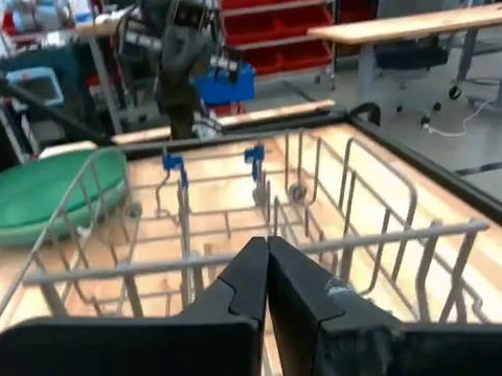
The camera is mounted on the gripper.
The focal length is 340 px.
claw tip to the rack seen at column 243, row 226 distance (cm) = 36.6
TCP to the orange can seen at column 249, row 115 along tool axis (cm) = no orange can in view
